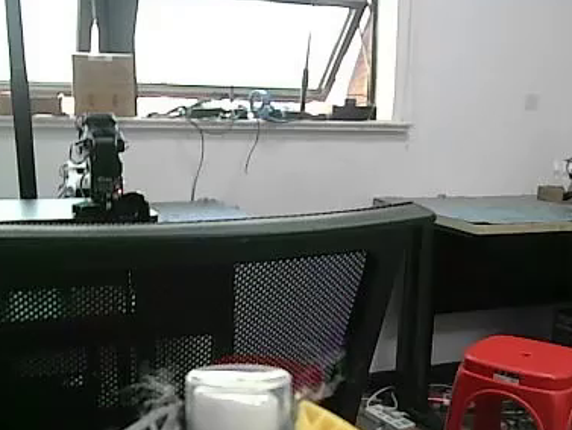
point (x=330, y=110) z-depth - 2.43m
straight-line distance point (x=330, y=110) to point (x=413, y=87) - 0.29m
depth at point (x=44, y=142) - 2.08m
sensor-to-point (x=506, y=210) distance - 2.03m
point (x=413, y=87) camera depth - 2.40m
